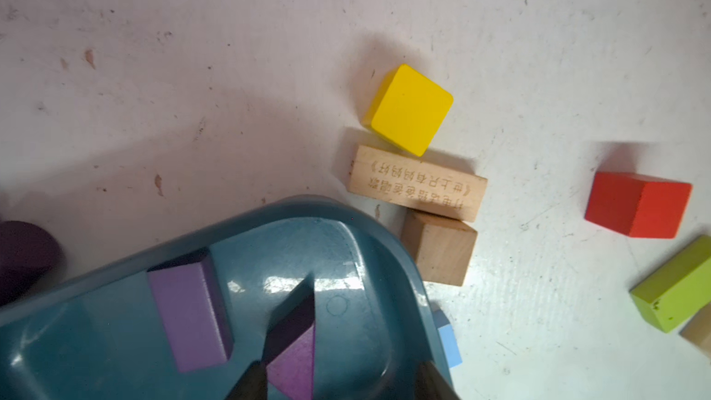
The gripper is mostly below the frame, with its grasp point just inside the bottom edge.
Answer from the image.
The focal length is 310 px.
Q1. Need to align with the yellow cube at (408, 109): what's my horizontal and vertical correction?
A. 3.1 centimetres right and 6.2 centimetres up B. 3.1 centimetres left and 6.2 centimetres down C. 3.1 centimetres left and 6.2 centimetres up D. 3.1 centimetres right and 6.2 centimetres down
A1. A

Q2. Is the wooden cube at (438, 248) leftward or rightward of the gripper?
A. right B. left
A2. A

Q3. How far ahead of the fingertips, along the approach axis, is the cuboid at (189, 318)?
A. 6.3 centimetres B. 4.0 centimetres
A3. A

Q4. Say whether the arm needs to shift left or right to align with the triangular prism at (294, 364).
A. left B. right
A4. A

Q5. In the left-right direction, how far is the cuboid at (189, 318) from the fingers?
A. 8.3 centimetres right B. 8.3 centimetres left
A5. B

Q6. Left or right of the gripper: the engraved wooden block at (417, 184)?
A. left B. right
A6. B

Q7. Question for the scene: gripper goes 14 centimetres ahead in its facing direction — is the yellow cube at (408, 109) still beyond it?
A. No B. Yes
A7. A

